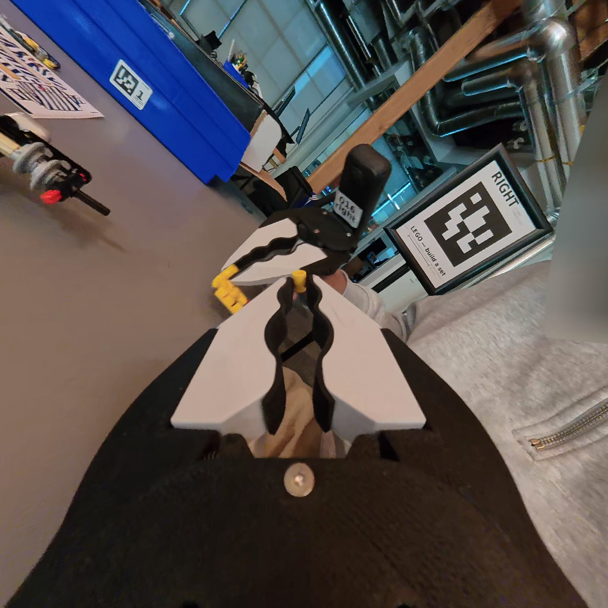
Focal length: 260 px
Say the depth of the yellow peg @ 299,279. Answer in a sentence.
The depth of the yellow peg @ 299,279 is 0.140 m.
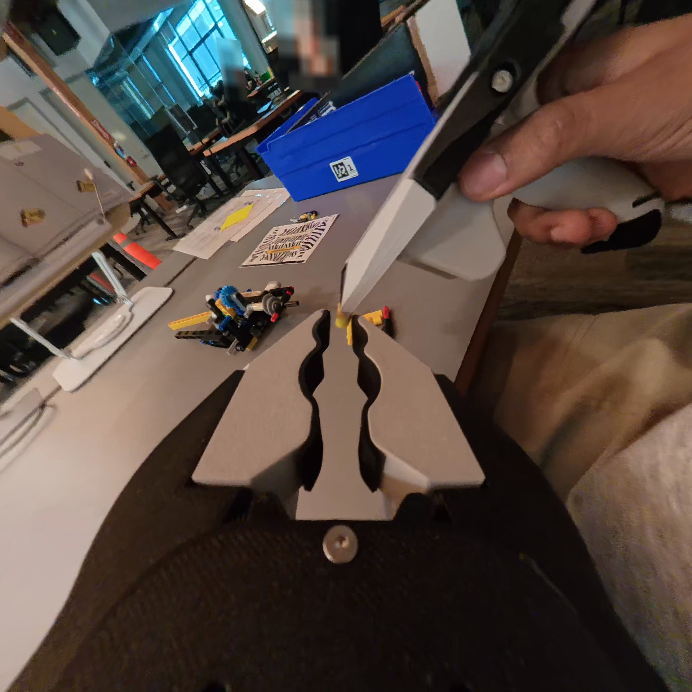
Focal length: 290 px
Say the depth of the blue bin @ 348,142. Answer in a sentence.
The depth of the blue bin @ 348,142 is 0.412 m.
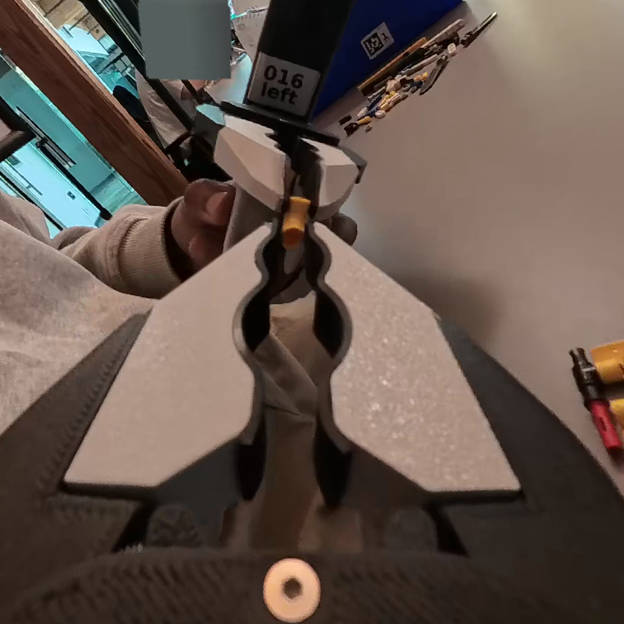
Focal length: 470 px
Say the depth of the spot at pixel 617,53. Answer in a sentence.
The depth of the spot at pixel 617,53 is 0.306 m.
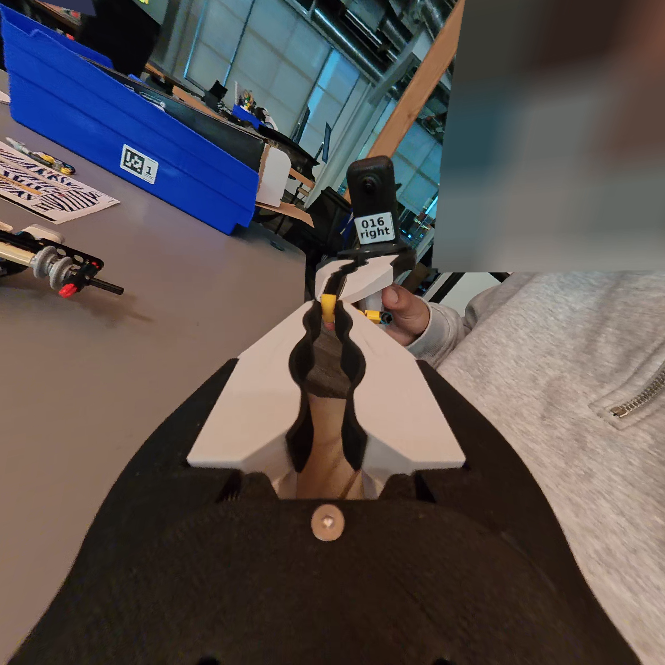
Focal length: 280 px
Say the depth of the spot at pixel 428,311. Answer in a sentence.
The depth of the spot at pixel 428,311 is 0.320 m.
